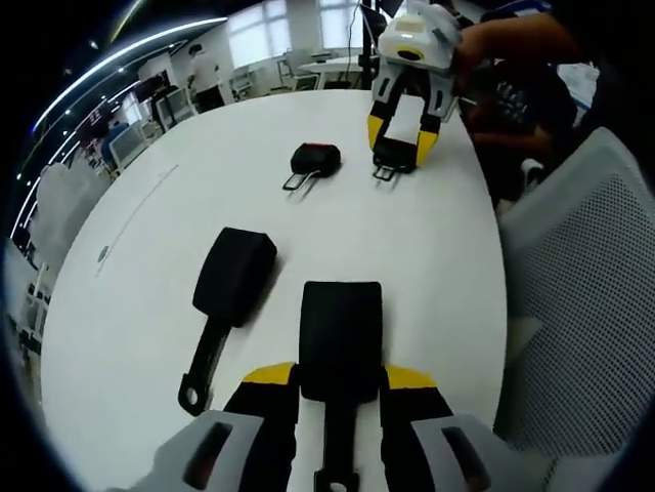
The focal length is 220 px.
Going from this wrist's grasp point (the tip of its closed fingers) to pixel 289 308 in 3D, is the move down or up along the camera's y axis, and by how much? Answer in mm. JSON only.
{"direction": "up", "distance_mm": 24}

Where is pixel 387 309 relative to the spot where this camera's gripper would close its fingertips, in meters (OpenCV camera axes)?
(0.032, -0.024, 0.029)

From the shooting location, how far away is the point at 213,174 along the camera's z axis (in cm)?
25.5

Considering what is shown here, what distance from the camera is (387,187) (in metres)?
0.21

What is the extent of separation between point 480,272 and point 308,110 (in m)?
0.41

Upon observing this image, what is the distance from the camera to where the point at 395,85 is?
19.0cm

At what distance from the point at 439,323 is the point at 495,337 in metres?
0.05

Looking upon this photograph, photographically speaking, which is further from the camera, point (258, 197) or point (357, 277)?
point (258, 197)

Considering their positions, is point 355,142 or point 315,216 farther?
point 355,142

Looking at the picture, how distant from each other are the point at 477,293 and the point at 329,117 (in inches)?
13.95

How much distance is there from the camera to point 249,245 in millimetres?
148

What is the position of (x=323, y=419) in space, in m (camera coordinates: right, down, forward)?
(-0.008, 0.099, 0.108)

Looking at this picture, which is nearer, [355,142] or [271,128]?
[355,142]

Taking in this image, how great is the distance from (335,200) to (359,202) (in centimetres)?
2.4

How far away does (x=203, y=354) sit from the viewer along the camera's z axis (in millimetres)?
126

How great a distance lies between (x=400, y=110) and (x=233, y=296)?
436 millimetres

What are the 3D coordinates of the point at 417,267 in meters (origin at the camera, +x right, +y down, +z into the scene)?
(0.062, 0.006, 0.159)

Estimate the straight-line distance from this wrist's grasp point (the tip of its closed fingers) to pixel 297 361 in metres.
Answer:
0.03

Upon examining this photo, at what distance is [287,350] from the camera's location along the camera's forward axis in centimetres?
13.3

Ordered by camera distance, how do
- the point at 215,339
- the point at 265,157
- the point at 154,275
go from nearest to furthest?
the point at 215,339
the point at 154,275
the point at 265,157

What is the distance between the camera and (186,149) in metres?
0.34

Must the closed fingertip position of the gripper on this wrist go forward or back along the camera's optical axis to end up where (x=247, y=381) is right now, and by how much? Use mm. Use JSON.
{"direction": "back", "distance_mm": 40}

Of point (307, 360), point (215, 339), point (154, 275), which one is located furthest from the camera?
point (154, 275)

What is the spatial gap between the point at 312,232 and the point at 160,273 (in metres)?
0.17

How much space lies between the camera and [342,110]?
0.34 meters

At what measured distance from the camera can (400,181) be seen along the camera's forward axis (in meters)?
0.21

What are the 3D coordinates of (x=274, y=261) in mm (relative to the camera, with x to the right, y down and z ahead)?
(-50, 2, 170)
